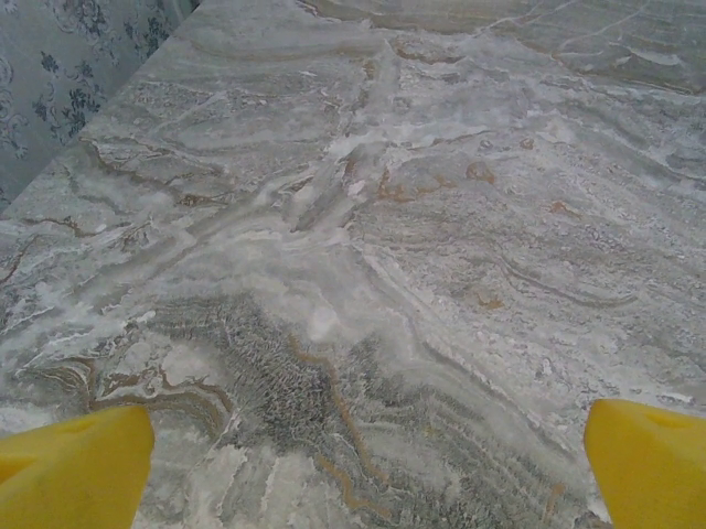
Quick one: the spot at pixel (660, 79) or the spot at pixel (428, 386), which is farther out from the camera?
spot at pixel (660, 79)
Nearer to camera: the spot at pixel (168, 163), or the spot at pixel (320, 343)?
spot at pixel (320, 343)
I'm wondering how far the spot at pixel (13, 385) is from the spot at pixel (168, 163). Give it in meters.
0.127
